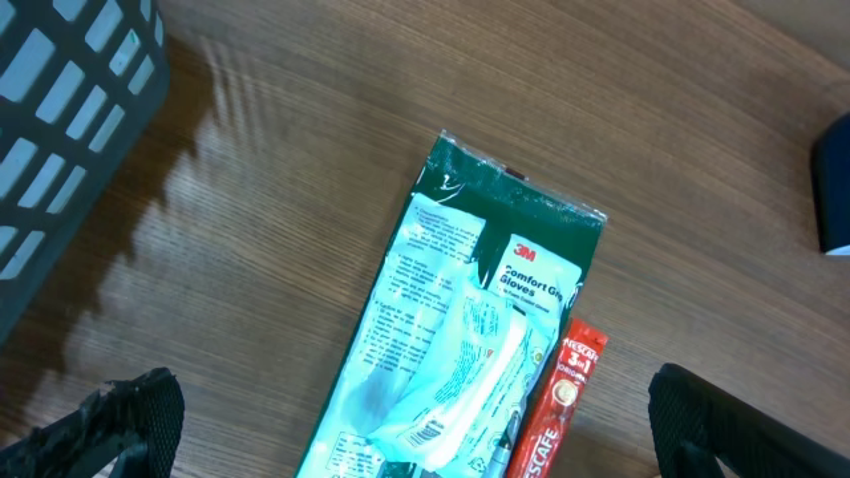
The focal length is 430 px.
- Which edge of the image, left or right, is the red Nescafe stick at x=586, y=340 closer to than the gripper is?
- right
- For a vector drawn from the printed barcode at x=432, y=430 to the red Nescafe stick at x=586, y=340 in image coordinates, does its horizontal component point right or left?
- right
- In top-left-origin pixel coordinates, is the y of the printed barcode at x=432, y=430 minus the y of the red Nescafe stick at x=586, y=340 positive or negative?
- positive
